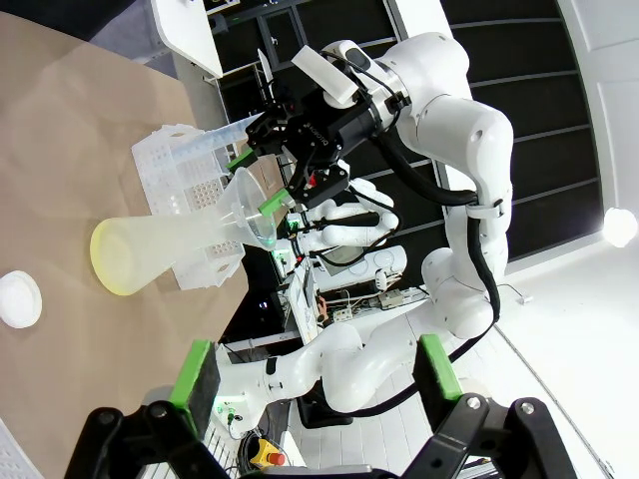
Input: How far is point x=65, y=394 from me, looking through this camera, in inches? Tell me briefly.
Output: Approximately 11.0 inches.
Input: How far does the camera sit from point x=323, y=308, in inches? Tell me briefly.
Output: Looks like 114.5 inches.
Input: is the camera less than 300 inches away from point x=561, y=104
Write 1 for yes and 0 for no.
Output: 1
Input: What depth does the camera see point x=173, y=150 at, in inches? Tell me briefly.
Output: Its depth is about 22.4 inches.
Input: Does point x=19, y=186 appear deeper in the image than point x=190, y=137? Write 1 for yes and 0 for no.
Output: 0
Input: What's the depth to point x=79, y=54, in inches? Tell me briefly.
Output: I'd say 16.1 inches.
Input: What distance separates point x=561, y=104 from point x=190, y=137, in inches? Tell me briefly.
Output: That's roughly 220.3 inches.
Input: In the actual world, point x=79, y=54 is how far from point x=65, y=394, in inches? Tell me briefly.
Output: Around 18.7 inches, point to point.
